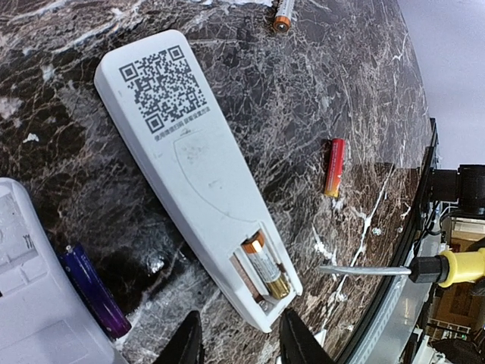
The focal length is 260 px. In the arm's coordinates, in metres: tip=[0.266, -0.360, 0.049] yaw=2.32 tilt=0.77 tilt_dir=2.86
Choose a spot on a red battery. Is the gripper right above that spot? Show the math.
Red battery: at (336, 167)
Spot straight below the gripper: (196, 290)
Offset right in the image ≈ 0.108 m
Offset up in the image ≈ 0.059 m
Image right, in the arm's axes = (cos(yaw), sin(yaw)) = (cos(2.32), sin(2.32)) = (-0.681, 0.732)
Image up, in the arm's axes = (-sin(yaw), cos(yaw)) = (-0.732, -0.681)
Move = offset right × image right + offset up × image up = 0.108 × (-0.681, 0.732) + 0.059 × (-0.732, -0.681) = (-0.117, 0.039) m
New position = tip + move = (0.266, -0.360) + (-0.117, 0.039) = (0.149, -0.321) m
Distance to move = √((-0.117)² + 0.039²) = 0.123 m
Lined up (within 0.02 m)? 0.123 ≥ 0.02, so no
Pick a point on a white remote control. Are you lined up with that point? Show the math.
White remote control: at (150, 83)
Spot straight below the gripper: (196, 290)
Offset right in the image ≈ -0.028 m
Offset up in the image ≈ 0.089 m
Image right, in the arm's axes = (cos(yaw), sin(yaw)) = (cos(2.32), sin(2.32)) = (-0.681, 0.732)
Image up, in the arm's axes = (-sin(yaw), cos(yaw)) = (-0.732, -0.681)
Move = offset right × image right + offset up × image up = -0.028 × (-0.681, 0.732) + 0.089 × (-0.732, -0.681) = (-0.046, -0.081) m
New position = tip + move = (0.266, -0.360) + (-0.046, -0.081) = (0.220, -0.441) m
Distance to move = √((-0.046)² + (-0.081)²) = 0.093 m
Lined up (within 0.02 m)? 0.093 ≥ 0.02, so no
